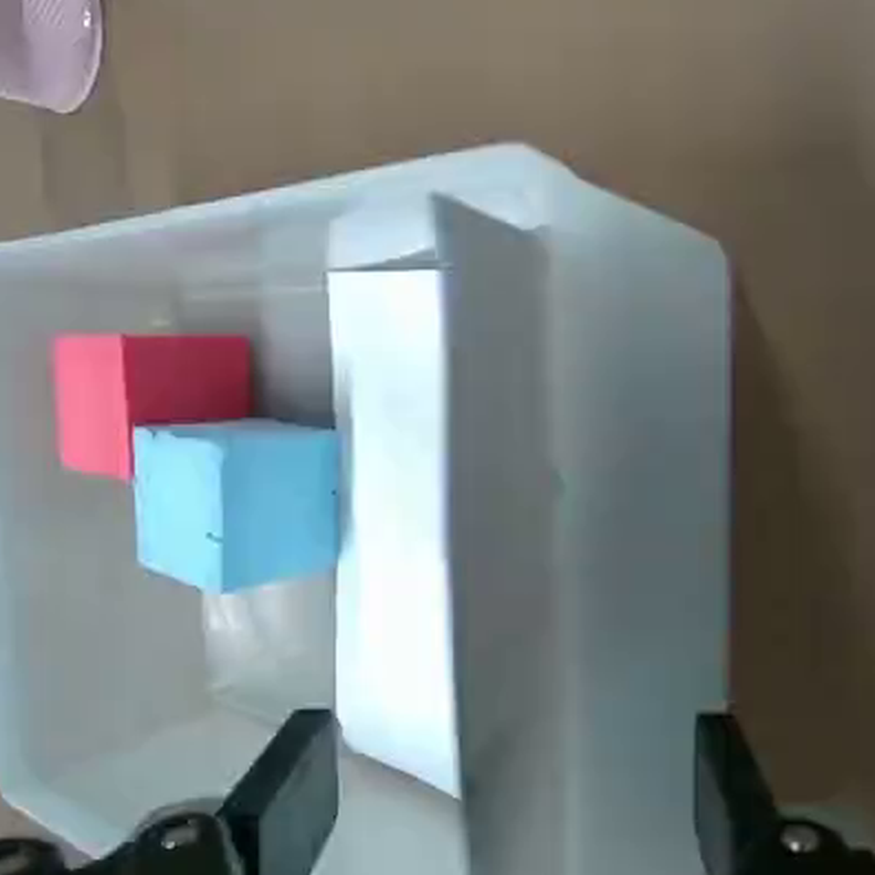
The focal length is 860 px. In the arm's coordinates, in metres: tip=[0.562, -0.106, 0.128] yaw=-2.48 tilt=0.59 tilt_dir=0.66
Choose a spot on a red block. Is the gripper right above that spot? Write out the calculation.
Red block: at (151, 392)
Where the gripper would land: (781, 582)
Error right in the image: about -0.260 m
Error up in the image: about 0.057 m
Image right, in the arm's axes = (cos(yaw), sin(yaw)) = (cos(-2.48), sin(-2.48)) = (-0.789, -0.614)
Image up, in the arm's axes = (-sin(yaw), cos(yaw)) = (0.614, -0.789)
Move = error right * image right + error up * image up = -0.260 * (-0.789, -0.614) + 0.057 * (0.614, -0.789) = (0.240, 0.115) m
New position = tip + move = (0.562, -0.106) + (0.240, 0.115) = (0.802, 0.009) m
Length of the move = sqrt(0.240^2 + 0.115^2) = 0.266 m
Lined up (within 0.02 m)? 0.266 >= 0.02, so no
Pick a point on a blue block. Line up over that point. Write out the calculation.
Blue block: at (239, 502)
Where the gripper would land: (781, 582)
Error right in the image: about -0.199 m
Error up in the image: about 0.014 m
Image right, in the arm's axes = (cos(yaw), sin(yaw)) = (cos(-2.48), sin(-2.48)) = (-0.789, -0.614)
Image up, in the arm's axes = (-sin(yaw), cos(yaw)) = (0.614, -0.789)
Move = error right * image right + error up * image up = -0.199 * (-0.789, -0.614) + 0.014 * (0.614, -0.789) = (0.166, 0.111) m
New position = tip + move = (0.562, -0.106) + (0.166, 0.111) = (0.728, 0.005) m
Length of the move = sqrt(0.166^2 + 0.111^2) = 0.200 m
Lined up before moving (within 0.02 m)? 0.200 >= 0.02, so no
